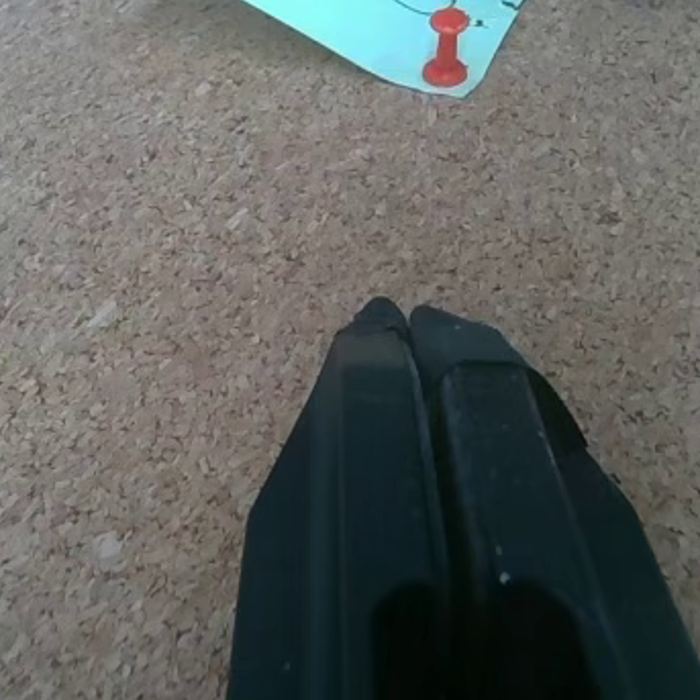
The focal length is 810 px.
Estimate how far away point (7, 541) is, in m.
0.098
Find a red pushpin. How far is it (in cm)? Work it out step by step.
Pixel: (445, 72)
Endpoints: (444, 87), (447, 9)
Span in the image = √((447 - 444)² + (87 - 9)²) = 78 px
Physical span ≈ 1.3 cm
Depth = focal length · physical span / span in the image = 810 · 1.3 / 78 = 13.5 cm
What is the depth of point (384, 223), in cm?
12.3
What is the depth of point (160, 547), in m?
0.095
